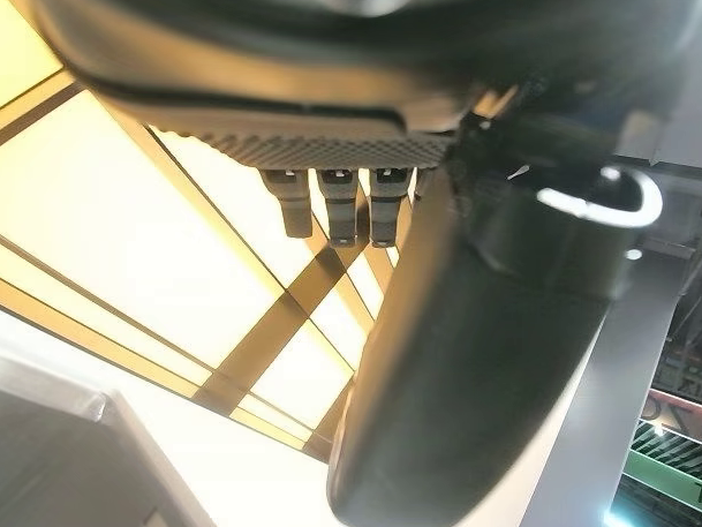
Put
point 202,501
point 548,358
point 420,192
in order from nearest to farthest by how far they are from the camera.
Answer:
point 548,358, point 420,192, point 202,501

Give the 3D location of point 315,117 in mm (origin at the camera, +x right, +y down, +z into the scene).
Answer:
(-6, -25, 61)

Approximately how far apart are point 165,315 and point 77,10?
70.4cm

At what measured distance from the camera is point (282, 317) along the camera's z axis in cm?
89.4

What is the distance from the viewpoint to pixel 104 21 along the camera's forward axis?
4.6 centimetres

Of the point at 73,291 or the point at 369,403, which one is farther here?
the point at 73,291

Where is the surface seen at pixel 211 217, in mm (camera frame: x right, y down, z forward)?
(-254, -82, 670)

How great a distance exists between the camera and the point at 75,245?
530 mm

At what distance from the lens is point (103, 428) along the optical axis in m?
0.465

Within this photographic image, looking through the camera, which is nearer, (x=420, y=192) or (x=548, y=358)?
(x=548, y=358)

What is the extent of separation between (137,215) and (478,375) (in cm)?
63.4

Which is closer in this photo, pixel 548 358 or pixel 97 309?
pixel 548 358

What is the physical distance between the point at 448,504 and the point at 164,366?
0.732m

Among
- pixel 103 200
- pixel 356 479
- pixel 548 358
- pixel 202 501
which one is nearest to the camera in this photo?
pixel 548 358

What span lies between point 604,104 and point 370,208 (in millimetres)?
96

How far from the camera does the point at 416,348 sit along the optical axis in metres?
0.060

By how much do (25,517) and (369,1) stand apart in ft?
2.001

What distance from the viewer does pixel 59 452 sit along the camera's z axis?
443 mm

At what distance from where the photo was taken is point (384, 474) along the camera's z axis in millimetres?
74

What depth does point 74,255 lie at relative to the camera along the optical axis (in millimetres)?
533

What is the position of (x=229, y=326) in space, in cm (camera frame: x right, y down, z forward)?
(-26.2, 14.1, 78.4)

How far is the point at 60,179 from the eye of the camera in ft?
1.621

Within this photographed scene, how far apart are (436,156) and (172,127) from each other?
51mm
